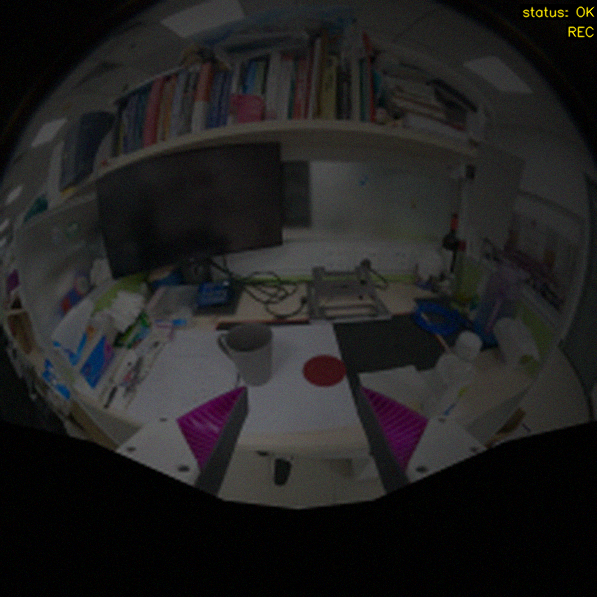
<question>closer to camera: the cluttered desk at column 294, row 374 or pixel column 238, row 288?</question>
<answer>the cluttered desk at column 294, row 374</answer>
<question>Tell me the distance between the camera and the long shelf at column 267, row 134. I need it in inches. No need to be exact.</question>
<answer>17 inches</answer>
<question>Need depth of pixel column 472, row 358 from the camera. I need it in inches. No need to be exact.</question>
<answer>10 inches</answer>
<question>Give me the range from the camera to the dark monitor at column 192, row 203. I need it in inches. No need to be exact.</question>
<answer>22 inches</answer>
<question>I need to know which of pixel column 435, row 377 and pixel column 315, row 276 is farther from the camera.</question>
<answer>pixel column 315, row 276</answer>
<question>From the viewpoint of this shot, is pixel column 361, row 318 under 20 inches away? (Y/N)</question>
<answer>N</answer>
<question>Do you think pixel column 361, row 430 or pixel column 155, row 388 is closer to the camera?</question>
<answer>pixel column 361, row 430</answer>
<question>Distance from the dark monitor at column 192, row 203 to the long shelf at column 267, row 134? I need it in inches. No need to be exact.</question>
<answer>11 inches</answer>
